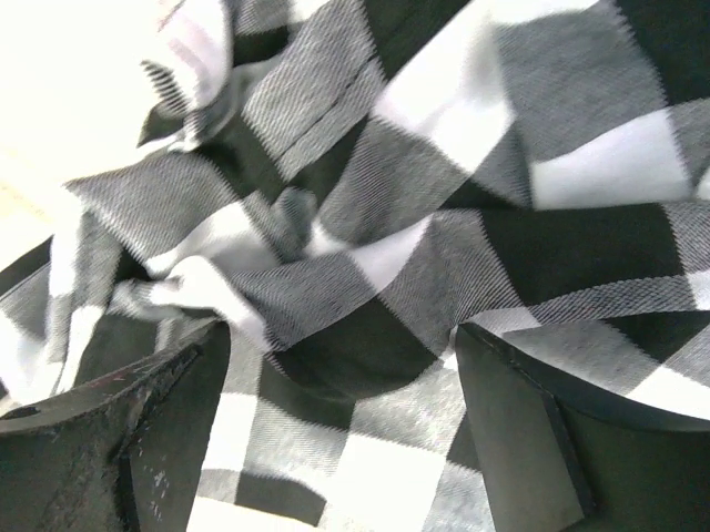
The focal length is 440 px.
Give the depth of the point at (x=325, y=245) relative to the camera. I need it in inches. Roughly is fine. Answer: 6
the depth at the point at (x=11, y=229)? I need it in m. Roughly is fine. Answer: 0.19
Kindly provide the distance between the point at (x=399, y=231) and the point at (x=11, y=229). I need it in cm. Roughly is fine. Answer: 17
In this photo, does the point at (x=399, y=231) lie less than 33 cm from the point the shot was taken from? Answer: yes
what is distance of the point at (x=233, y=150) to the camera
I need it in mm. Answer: 136
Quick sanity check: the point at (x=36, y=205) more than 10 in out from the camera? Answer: no
